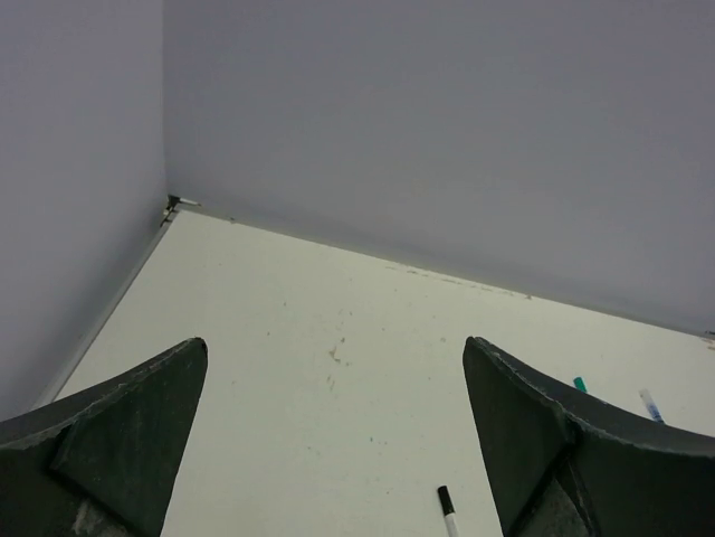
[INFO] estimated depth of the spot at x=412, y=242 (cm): 81.8
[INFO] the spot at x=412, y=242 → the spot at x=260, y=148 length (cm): 31.7
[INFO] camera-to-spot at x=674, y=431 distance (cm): 7.2
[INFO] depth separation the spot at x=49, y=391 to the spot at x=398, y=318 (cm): 21.1
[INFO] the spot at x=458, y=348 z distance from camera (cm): 68.1
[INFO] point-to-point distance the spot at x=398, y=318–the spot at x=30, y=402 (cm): 48.2
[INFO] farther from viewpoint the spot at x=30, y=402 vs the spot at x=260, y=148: spot at x=260, y=148
